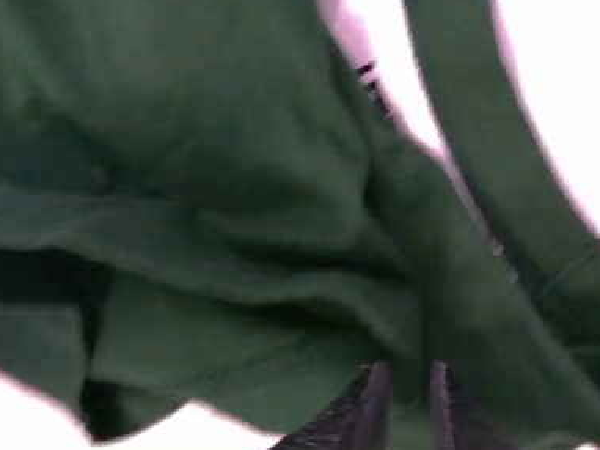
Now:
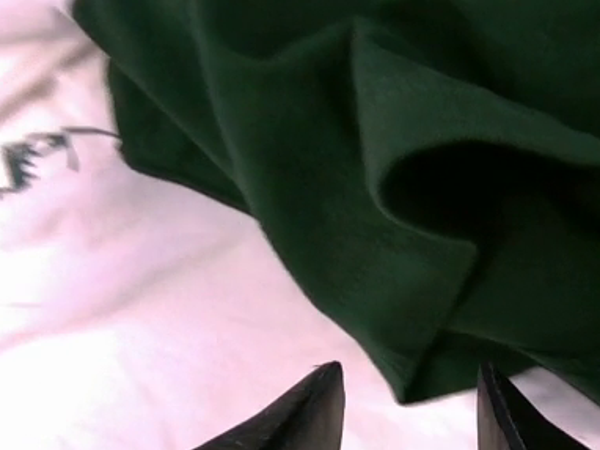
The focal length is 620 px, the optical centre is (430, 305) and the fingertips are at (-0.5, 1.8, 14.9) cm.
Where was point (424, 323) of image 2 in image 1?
[67, 378]
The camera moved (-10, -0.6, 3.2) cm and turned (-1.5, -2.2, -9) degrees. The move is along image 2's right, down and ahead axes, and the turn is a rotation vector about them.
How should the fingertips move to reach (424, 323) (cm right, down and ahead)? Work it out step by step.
In image 1: (67, 378)
Lens distortion: small
Without the rotation = (67, 378) rotated by (1.5, 2.2, 9) degrees = (93, 306)
Disparity in x = 93 − 424 = -331 px
Pixels from centre = 93 − 430 = -337 px
Depth = (focal length × move right − pixels from centre × move ahead) ÷ disparity = (620 × (-10) − (-337) × 3.2) ÷ (-331) = (-6200 − (-1078.4)) ÷ (-331) = -5121.6 ÷ (-331) = 15.5 cm
Right of the camera = (x − centre x) × depth ÷ focal length = (424 − 430) × 15.5 ÷ 620 = -0.1 cm
Down from the camera = (y − centre y) × depth ÷ focal length = (323 − 305) × 15.5 ÷ 620 = 0.5 cm
From the fingertips = (right, down, depth) − fingertips = (-0.1, 0.5, 15.5) − (-0.5, 1.8, 14.9) = (0.4, -1.3, 0.6) cm
Between the fingers? maybe
